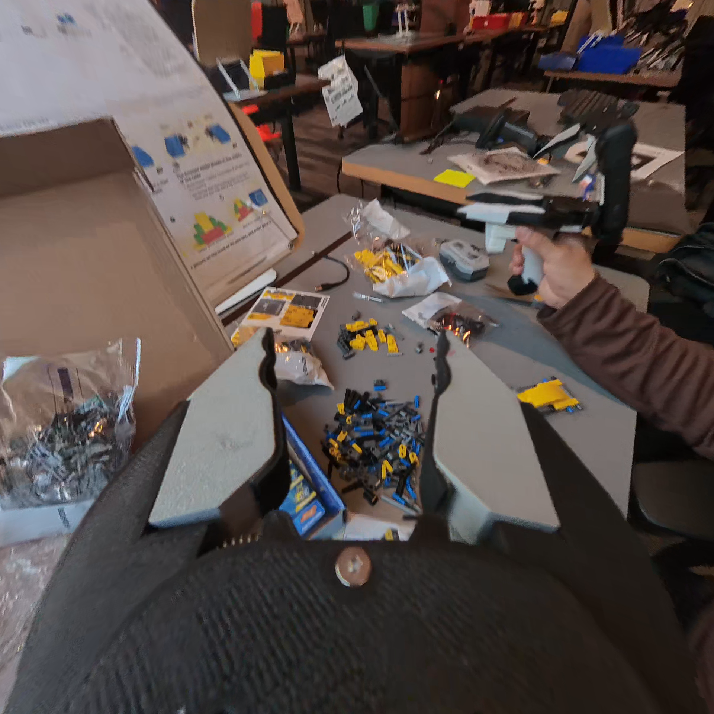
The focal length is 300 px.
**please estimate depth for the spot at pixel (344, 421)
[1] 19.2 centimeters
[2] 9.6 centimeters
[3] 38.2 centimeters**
3

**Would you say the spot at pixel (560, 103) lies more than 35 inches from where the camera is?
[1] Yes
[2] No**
1

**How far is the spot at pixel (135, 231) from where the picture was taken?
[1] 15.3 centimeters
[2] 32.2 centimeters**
2

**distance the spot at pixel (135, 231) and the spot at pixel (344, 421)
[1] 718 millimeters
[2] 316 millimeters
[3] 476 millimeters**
2

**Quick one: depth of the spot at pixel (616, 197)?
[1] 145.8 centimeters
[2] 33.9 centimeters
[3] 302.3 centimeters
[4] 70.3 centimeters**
2

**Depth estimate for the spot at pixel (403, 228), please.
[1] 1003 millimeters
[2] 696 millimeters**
2

